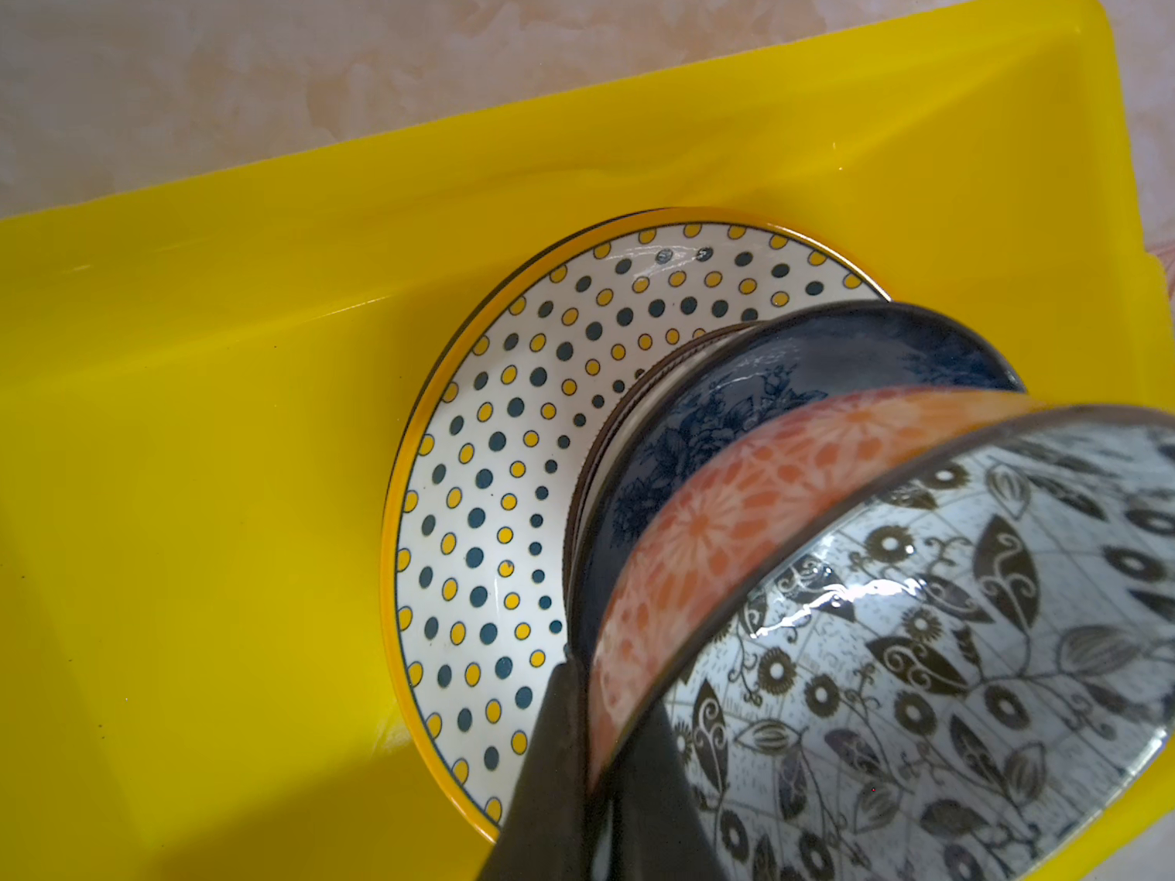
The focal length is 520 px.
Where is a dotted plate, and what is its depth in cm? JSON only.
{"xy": [660, 275], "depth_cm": 17.3}
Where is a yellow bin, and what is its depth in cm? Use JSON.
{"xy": [134, 375], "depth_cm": 16.7}
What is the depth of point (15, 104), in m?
0.16
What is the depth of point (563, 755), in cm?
6.9
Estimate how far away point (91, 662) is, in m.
0.17
